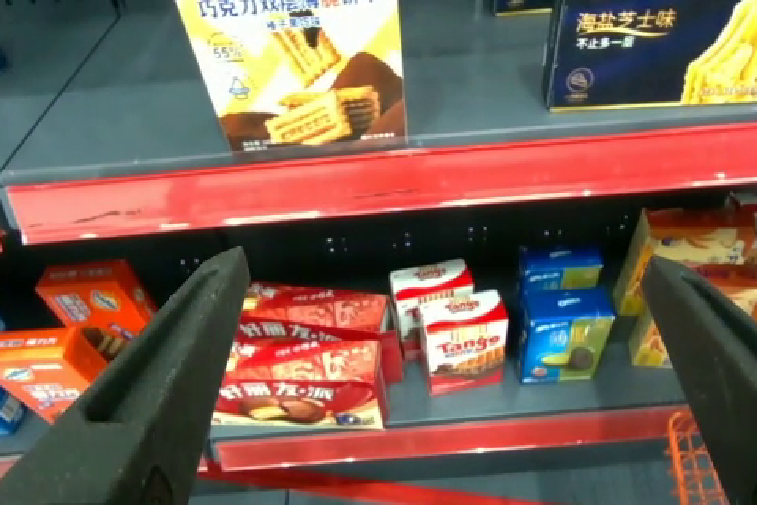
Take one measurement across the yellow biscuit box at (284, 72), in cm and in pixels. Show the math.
True size ≈ 11.2 cm
Edges: (202, 76), (403, 68)
Size in the image = √((403 − 202)² + (76 − 68)²) = 201 px
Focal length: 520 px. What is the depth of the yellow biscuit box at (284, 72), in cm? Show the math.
Distance from the camera = focal length × true size / size in the image = 520 × 11.2 / 201 = 29.0 cm
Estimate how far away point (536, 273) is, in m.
0.63
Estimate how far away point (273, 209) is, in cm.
33.8
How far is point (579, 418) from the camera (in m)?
0.64
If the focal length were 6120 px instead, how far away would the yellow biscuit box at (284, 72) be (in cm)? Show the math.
Distance from the camera = focal length × true size / size in the image = 6120 × 11.2 / 201 = 341.0 cm
